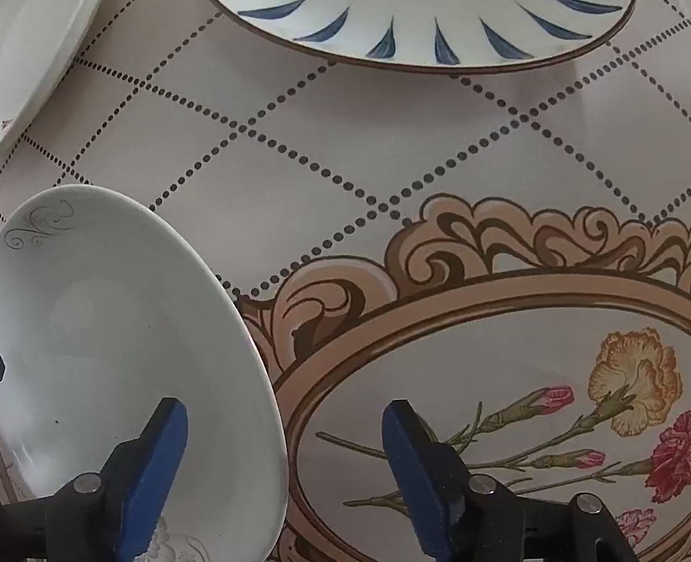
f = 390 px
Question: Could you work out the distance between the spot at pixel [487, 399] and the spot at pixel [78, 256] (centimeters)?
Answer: Around 20.1 centimeters, point to point.

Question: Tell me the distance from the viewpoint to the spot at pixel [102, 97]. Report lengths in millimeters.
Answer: Close to 160 millimeters.

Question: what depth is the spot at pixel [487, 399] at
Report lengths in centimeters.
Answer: It's about 14.1 centimeters away.

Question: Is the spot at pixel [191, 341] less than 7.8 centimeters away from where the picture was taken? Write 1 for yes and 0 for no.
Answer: 0

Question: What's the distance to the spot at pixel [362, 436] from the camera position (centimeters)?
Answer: About 15.4 centimeters from the camera.

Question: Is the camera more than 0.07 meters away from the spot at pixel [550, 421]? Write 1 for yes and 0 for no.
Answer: 1

